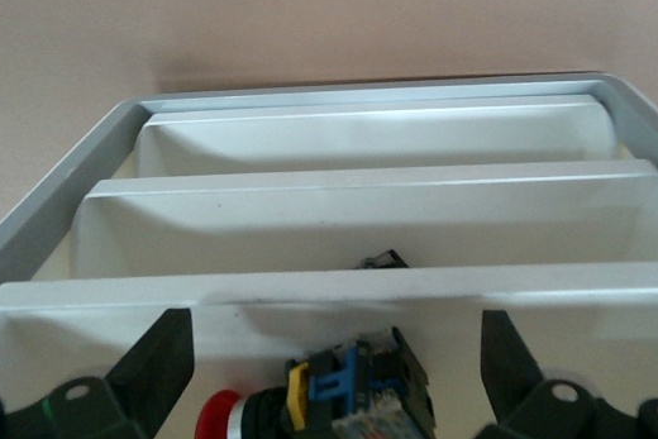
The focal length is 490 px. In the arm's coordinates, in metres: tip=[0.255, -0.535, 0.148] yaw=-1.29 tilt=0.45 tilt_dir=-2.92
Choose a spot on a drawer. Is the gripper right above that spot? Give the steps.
Drawer: pixel (378, 287)
Going straight down, the gripper lands at: (337, 336)
Error right in the image ≈ 0.015 m
Error up in the image ≈ 0.022 m
Image right, in the arm's axes = (cos(yaw), sin(yaw)) = (cos(-1.29), sin(-1.29)) = (0.277, -0.961)
Image up, in the arm's axes = (-sin(yaw), cos(yaw)) = (0.961, 0.277)
Move = error right × image right + error up × image up = 0.015 × (0.277, -0.961) + 0.022 × (0.961, 0.277) = (0.025, -0.008) m
Target = tip + move = (0.255, -0.535) + (0.025, -0.008) = (0.280, -0.543) m
Distance to move = √(0.025² + (-0.008)²) = 0.026 m
Lined up (within 0.02 m)? 0.026 ≥ 0.02, so no
